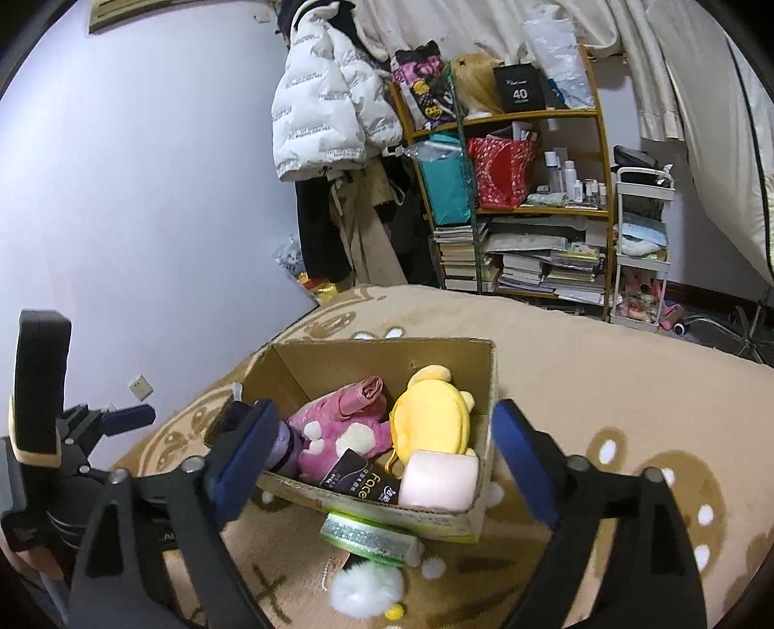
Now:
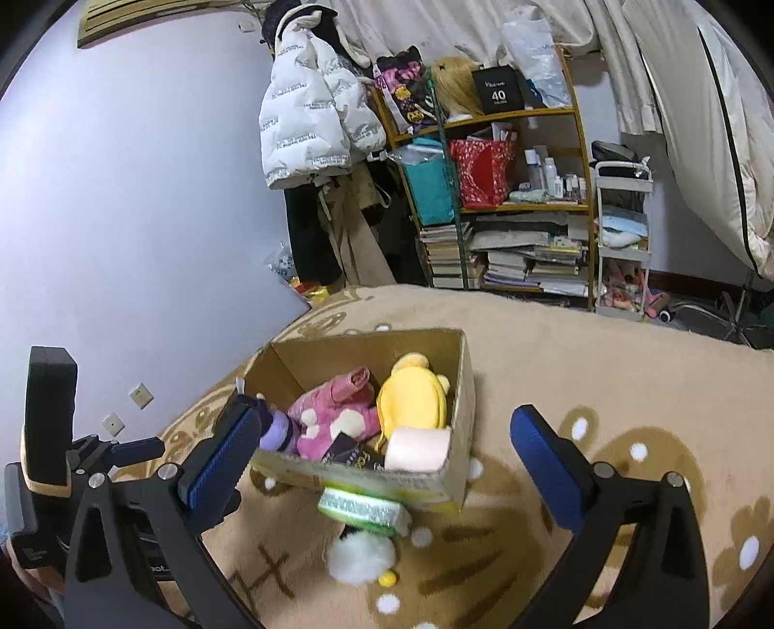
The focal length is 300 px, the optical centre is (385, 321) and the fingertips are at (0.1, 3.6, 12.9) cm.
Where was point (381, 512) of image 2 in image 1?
[392, 546]
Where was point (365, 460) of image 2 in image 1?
[375, 482]
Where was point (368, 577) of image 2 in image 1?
[373, 612]
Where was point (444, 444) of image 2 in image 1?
[471, 477]
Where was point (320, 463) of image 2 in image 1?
[324, 487]
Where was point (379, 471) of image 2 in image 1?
[395, 507]
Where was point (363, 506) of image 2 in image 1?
[372, 537]
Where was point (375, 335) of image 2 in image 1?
[391, 341]
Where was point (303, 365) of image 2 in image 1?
[308, 370]
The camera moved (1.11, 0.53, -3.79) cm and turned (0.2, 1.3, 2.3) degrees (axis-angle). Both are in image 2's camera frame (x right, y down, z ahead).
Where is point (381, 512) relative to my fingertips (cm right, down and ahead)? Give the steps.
In image 1: (392, 546)
Lens distortion: too large to triangulate
Depth by eye ≈ 21.0 cm
Right of the camera ≈ -0.3 cm
Down from the camera ≈ 15.8 cm
From the fingertips = (right, down, depth) - fingertips = (-0.3, 15.8, 21.0) - (0.1, 3.6, 12.9) = (-0.4, 12.2, 8.1) cm
Between the fingers? no
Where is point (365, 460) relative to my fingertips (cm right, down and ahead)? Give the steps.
In image 1: (375, 482)
Lens distortion: too large to triangulate
Depth by eye ≈ 27.6 cm
Right of the camera ≈ -2.0 cm
Down from the camera ≈ 13.9 cm
From the fingertips = (right, down, depth) - fingertips = (-2.0, 13.9, 27.6) - (0.1, 3.6, 12.9) = (-2.1, 10.3, 14.7) cm
Between the fingers? no
